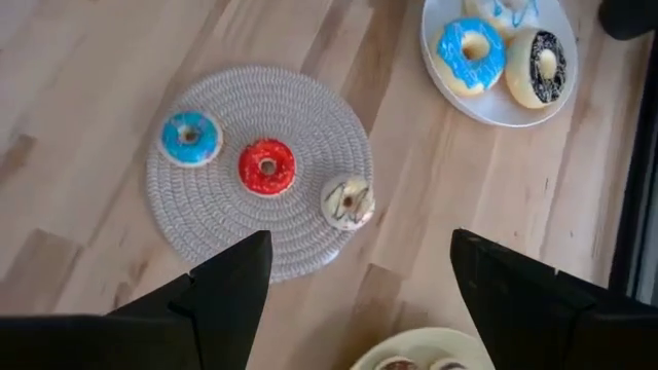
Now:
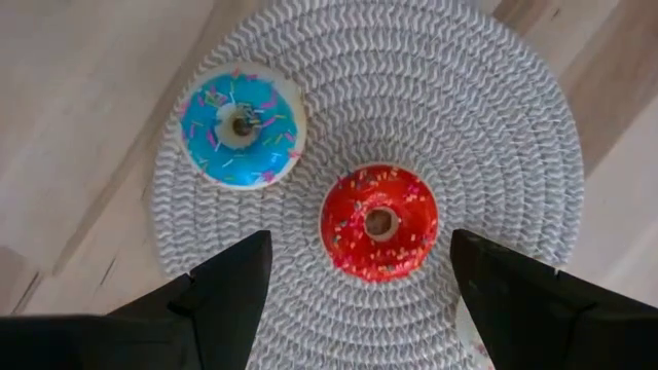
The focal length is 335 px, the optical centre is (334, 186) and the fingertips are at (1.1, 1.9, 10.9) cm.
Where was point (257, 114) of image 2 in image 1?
[198, 128]
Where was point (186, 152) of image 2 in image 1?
[165, 152]
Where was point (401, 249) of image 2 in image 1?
[279, 173]
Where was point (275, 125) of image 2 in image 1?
[207, 132]
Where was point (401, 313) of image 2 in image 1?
[287, 211]
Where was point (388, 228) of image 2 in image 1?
[272, 169]
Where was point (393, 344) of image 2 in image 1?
[285, 229]
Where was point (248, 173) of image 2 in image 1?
[197, 154]
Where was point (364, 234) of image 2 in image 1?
[260, 171]
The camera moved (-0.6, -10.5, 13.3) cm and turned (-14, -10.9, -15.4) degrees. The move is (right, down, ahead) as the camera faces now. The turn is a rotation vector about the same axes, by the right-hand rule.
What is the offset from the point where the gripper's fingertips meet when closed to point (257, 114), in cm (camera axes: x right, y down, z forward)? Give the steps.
Match in image 1: (198, 128)
Lens distortion: small
Without the rotation = (198, 128) rotated by (14, 10.9, 15.4) degrees = (291, 17)
Disparity in y = 17 - 114 = -97 px
Pixels from centre = 17 - 186 = -169 px
Depth = (focal length · move down - pixels from centre · move ahead) / disparity = (335 · (-10.5) - (-169) · 13.3) / (-97) = (-3517.5 - (-2247.7)) / (-97) = -1269.8 / (-97) = 13.1 cm
Right of the camera = (x - centre x) · depth / focal length = (257 - 334) · 13.1 / 335 = -3.0 cm
Down from the camera = (y - centre y) · depth / focal length = (114 - 186) · 13.1 / 335 = -2.8 cm
Offset = (right, down, depth) - fingertips = (-3.0, -2.8, 13.1) - (1.1, 1.9, 10.9) = (-4.1, -4.7, 2.2) cm
Between the fingers? no
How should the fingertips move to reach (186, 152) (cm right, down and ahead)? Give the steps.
Match in image 1: (165, 152)
Lens distortion: small
Without the rotation = (165, 152) rotated by (14, 10.9, 15.4) degrees = (255, 35)
Disparity in y = 35 - 152 = -117 px
Pixels from centre = 35 - 186 = -151 px
Depth = (focal length · move down - pixels from centre · move ahead) / disparity = (335 · (-10.5) - (-151) · 13.3) / (-117) = (-3517.5 - (-2008.3)) / (-117) = -1509.2 / (-117) = 12.9 cm
Right of the camera = (x - centre x) · depth / focal length = (186 - 334) · 12.9 / 335 = -5.7 cm
Down from the camera = (y - centre y) · depth / focal length = (152 - 186) · 12.9 / 335 = -1.3 cm
Offset = (right, down, depth) - fingertips = (-5.7, -1.3, 12.9) - (1.1, 1.9, 10.9) = (-6.8, -3.2, 2.0) cm
Between the fingers? no
